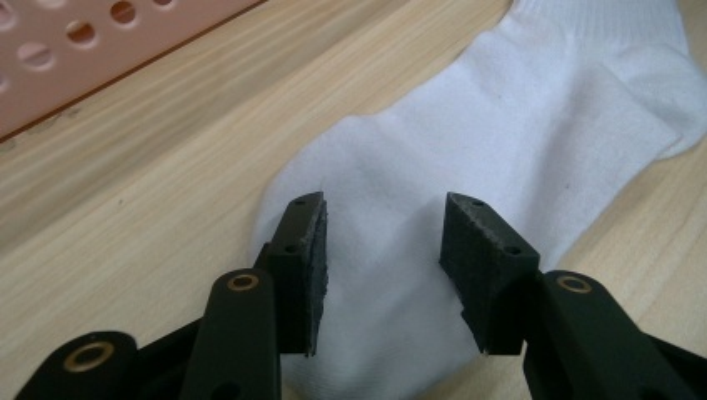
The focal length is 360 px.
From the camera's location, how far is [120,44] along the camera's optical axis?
0.425ft

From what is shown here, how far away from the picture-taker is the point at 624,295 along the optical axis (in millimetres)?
110

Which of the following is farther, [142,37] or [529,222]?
[142,37]

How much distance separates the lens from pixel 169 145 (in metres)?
0.129

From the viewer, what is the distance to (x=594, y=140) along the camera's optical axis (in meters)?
0.129

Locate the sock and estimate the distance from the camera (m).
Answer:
(516, 107), 0.140 m

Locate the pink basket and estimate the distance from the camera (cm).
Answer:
(75,50), 12.1 cm

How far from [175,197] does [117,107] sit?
0.047 meters

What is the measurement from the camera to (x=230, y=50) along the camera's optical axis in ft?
0.490

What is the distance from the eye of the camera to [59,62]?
0.120m

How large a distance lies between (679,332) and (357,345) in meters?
0.097

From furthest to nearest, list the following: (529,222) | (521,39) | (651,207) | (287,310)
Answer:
(521,39)
(651,207)
(529,222)
(287,310)

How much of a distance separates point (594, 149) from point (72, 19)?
18.0 cm

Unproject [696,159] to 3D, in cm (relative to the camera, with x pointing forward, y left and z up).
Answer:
(13.2, -12.6, 1.5)

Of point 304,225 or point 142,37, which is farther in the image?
point 142,37

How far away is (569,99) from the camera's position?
0.141 meters

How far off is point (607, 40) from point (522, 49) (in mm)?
40

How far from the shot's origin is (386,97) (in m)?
0.141

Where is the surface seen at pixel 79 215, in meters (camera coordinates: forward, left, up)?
(0.117, 0.090, -0.005)
